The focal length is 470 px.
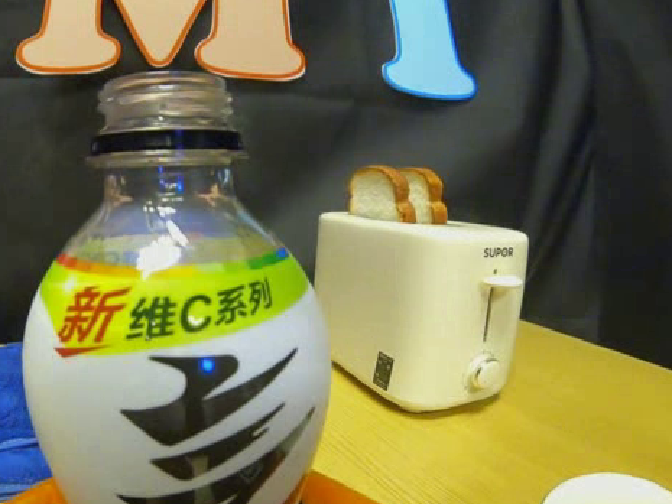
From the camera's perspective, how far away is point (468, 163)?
0.79m

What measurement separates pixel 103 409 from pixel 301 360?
1.45 inches

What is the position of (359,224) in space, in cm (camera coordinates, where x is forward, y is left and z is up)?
(46.5, -2.4, 3.1)

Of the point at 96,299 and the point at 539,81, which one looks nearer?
the point at 96,299

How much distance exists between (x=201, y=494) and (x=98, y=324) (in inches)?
1.67

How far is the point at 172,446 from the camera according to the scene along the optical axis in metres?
0.07

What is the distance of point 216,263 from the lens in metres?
0.08

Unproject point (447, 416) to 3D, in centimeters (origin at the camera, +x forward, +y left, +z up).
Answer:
(40.4, -11.3, -16.9)

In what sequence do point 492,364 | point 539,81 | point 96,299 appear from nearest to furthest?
1. point 96,299
2. point 492,364
3. point 539,81

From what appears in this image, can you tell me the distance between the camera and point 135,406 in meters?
0.07

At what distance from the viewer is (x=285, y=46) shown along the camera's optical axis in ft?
2.13

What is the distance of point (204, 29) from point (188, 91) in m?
0.63

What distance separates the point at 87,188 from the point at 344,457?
522 millimetres

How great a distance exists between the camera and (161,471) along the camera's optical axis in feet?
0.23

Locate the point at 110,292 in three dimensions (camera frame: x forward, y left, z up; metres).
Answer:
(0.068, 0.036, -0.007)

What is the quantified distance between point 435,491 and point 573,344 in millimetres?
463

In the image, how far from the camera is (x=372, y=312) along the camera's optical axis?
17.47 inches

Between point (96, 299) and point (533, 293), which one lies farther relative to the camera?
point (533, 293)

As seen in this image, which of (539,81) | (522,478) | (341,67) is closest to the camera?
(522,478)

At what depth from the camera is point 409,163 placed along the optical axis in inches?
29.90

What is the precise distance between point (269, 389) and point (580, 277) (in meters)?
0.98

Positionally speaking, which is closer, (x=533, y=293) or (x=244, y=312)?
(x=244, y=312)

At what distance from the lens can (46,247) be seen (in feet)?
1.86
